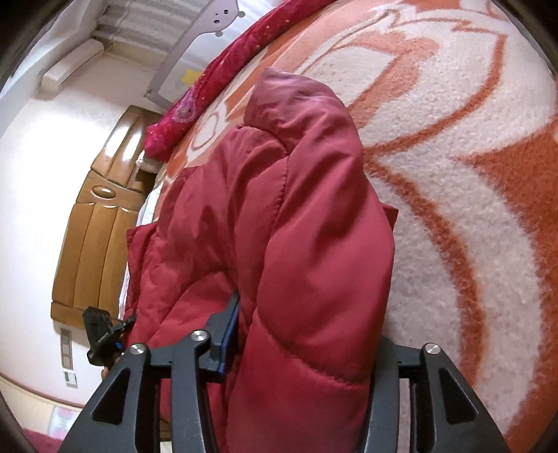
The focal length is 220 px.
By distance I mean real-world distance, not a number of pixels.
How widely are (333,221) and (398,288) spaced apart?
0.292 ft

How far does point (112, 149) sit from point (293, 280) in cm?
180.4

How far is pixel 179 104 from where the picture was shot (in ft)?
3.114

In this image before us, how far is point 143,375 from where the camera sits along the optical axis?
5.1 cm

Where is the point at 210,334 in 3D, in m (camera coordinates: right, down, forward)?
(-0.031, 0.040, 0.080)

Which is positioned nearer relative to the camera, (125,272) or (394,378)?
(394,378)

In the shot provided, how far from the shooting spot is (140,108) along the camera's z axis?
52.52 inches

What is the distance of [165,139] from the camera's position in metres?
1.047

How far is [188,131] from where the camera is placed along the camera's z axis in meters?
0.985

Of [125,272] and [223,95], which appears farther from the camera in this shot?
[125,272]

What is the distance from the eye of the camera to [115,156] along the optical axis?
1134 millimetres

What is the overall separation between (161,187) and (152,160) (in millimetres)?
465

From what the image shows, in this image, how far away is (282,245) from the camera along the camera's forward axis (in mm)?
76

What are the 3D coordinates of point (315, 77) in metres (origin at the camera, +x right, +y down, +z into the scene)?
(0.055, -0.273, 0.286)

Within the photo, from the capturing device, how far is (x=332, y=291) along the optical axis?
0.066m

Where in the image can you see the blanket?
[471,174]

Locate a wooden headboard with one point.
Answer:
(98,223)

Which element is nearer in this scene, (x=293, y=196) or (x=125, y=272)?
(x=293, y=196)

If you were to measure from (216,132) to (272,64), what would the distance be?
0.883 ft
